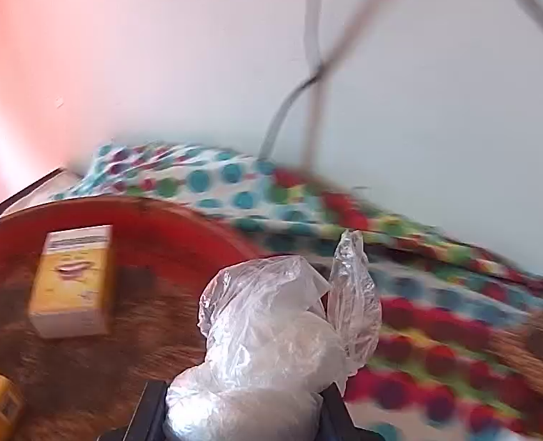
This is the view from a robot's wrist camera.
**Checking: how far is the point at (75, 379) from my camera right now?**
Looks like 25 centimetres.

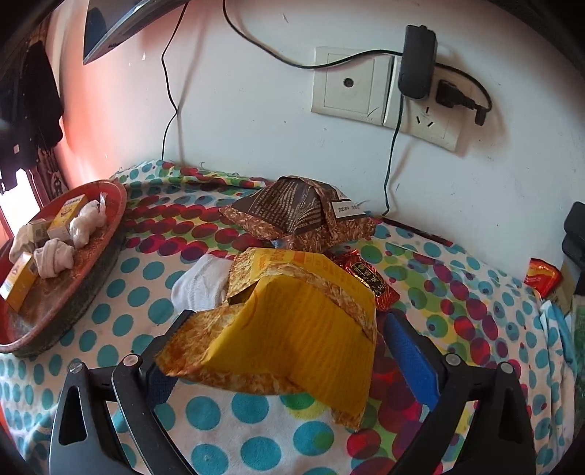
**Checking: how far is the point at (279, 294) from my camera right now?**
Looks like 8 centimetres.

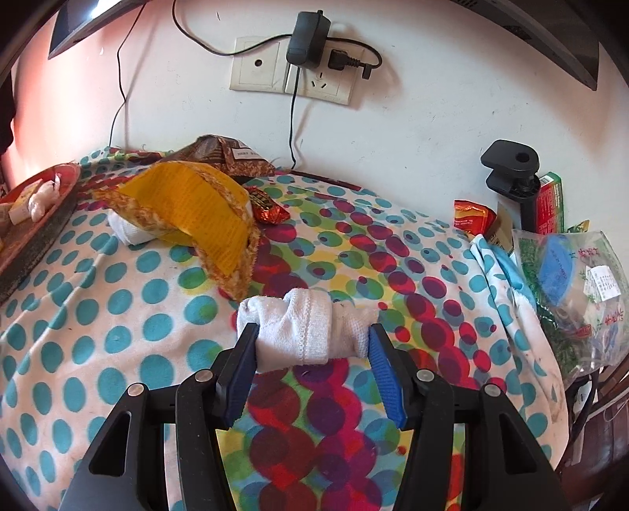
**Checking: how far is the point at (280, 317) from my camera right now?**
Looks like 11 centimetres.

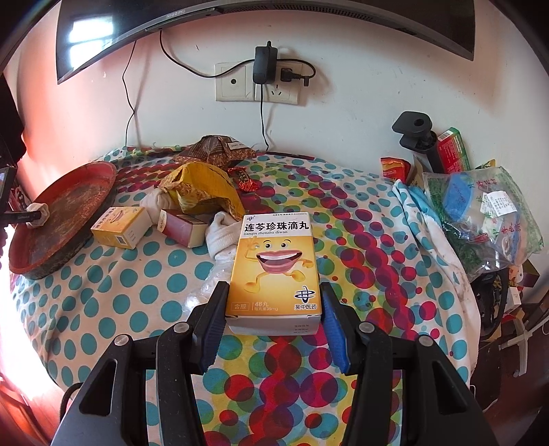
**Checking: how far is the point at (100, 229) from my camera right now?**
Looks like 21 centimetres.

